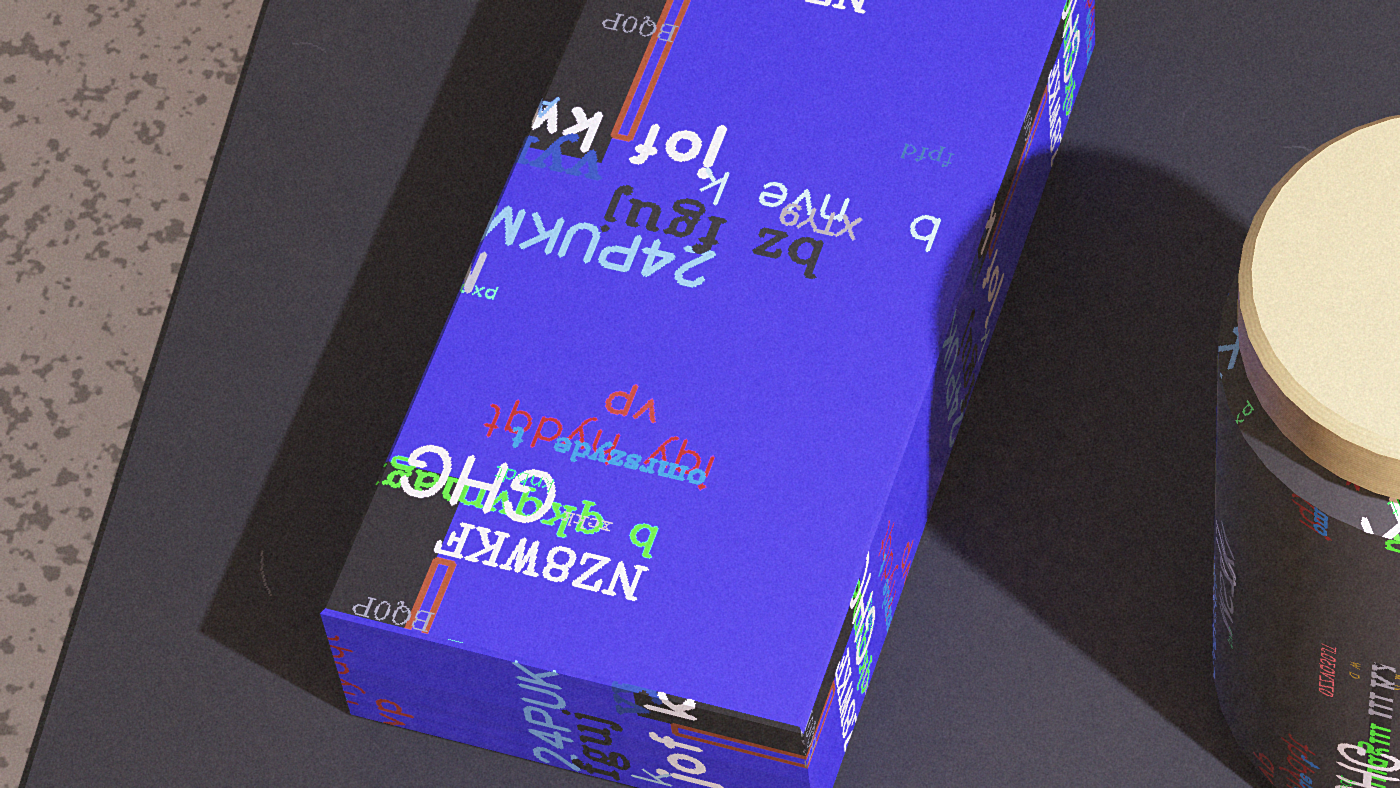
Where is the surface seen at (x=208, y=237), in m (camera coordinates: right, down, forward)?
(-0.095, -0.030, 0.864)

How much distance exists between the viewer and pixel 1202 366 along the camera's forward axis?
32.61 inches

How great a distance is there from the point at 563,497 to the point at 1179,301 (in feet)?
0.43

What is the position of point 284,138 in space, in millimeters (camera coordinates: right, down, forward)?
(-81, -50, 876)

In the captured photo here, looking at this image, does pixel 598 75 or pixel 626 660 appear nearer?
pixel 626 660

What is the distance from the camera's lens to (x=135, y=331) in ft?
5.81

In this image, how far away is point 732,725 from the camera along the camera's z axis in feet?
2.48

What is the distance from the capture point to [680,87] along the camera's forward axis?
2.716 feet

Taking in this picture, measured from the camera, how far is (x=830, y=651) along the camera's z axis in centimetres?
75.9

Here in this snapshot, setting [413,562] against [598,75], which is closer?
[413,562]

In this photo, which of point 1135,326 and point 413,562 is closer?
point 413,562

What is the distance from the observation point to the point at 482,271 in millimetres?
809

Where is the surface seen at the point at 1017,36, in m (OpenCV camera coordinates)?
(0.059, -0.066, 0.828)

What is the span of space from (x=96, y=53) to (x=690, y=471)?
3.638 feet

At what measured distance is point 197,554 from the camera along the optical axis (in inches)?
32.46

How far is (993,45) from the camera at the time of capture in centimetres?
82.7

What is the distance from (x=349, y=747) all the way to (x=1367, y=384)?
21.4cm

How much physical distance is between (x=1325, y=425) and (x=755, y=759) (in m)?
0.14

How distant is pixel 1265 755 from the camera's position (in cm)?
76.7

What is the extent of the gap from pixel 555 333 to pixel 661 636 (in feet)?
0.22

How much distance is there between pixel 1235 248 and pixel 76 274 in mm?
1010
